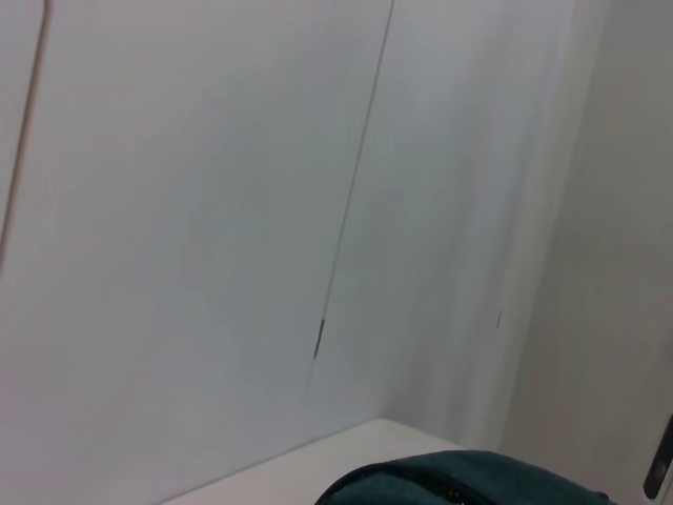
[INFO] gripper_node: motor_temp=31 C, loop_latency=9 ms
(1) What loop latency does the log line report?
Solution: 9 ms
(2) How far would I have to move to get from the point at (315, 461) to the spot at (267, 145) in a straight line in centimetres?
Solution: 35.4 centimetres.
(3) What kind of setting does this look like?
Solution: Indoors, in a plain walled corner
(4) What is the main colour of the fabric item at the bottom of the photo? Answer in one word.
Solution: Teal
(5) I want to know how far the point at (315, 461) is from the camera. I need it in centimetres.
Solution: 69.3 centimetres.
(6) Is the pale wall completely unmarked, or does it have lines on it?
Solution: The wall has a few thin lines on it.
